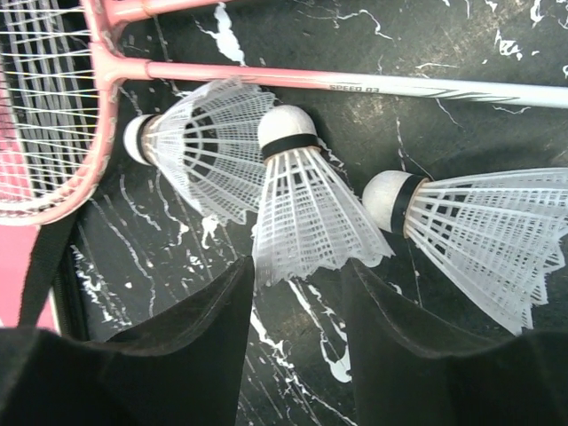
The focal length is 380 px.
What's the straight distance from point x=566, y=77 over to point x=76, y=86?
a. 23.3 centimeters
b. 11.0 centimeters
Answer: a
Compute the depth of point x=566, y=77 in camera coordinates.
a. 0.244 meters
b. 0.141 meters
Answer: b
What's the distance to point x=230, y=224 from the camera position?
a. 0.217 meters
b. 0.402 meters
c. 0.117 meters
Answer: a
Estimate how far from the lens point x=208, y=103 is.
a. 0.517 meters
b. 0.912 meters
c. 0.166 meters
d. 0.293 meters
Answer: c
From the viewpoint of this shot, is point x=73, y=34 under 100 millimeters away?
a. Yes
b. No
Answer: b
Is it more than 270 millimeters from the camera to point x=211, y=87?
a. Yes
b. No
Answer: b
